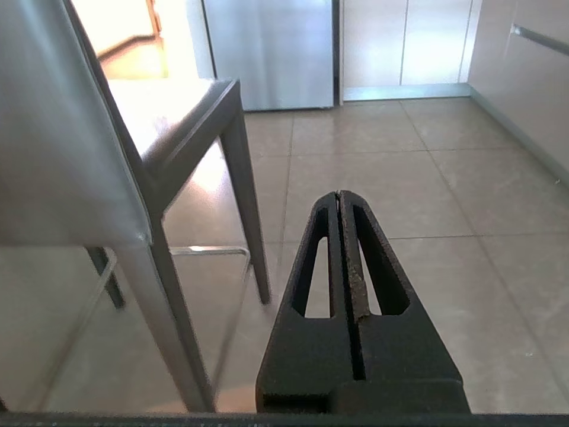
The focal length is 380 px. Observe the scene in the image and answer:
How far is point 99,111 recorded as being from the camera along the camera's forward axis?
0.301m

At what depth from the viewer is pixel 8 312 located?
783 mm

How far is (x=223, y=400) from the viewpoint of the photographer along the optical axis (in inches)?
31.34

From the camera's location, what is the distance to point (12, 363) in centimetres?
78.7

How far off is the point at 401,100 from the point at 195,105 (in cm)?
186.5

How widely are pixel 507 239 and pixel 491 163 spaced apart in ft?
1.666

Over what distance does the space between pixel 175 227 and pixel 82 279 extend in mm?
374

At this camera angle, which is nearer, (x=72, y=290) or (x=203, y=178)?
(x=72, y=290)

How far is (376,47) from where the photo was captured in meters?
2.006

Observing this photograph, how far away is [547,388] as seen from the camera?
0.736 m

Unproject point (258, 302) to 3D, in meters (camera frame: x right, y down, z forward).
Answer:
(-0.068, 0.233, 1.007)

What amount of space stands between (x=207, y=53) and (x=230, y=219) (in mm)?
1105

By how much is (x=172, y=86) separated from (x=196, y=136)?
8.47 inches

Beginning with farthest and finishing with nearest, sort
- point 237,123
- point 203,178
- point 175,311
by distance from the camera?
1. point 203,178
2. point 237,123
3. point 175,311

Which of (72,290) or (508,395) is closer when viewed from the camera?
(508,395)

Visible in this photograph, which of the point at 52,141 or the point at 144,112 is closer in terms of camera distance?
the point at 52,141

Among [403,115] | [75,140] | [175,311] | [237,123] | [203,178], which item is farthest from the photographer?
[403,115]

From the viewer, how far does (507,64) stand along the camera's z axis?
5.238 feet

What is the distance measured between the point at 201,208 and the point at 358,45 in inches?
50.13

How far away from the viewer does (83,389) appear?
0.843 m

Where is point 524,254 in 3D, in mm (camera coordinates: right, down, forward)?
(695, 118, 1054)

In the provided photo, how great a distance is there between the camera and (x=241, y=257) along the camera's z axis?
1.163 meters

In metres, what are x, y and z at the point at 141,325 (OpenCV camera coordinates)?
(-0.359, 0.283, 0.976)
